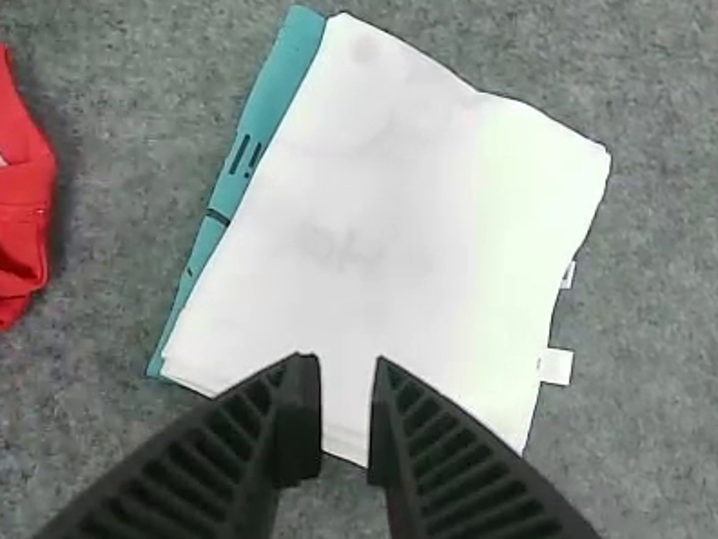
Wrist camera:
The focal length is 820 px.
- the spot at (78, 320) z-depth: 32.4 centimeters
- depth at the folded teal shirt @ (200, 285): 30.8 centimeters
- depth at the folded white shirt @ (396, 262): 32.6 centimeters
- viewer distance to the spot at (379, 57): 33.4 centimeters
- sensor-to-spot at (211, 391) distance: 30.7 centimeters
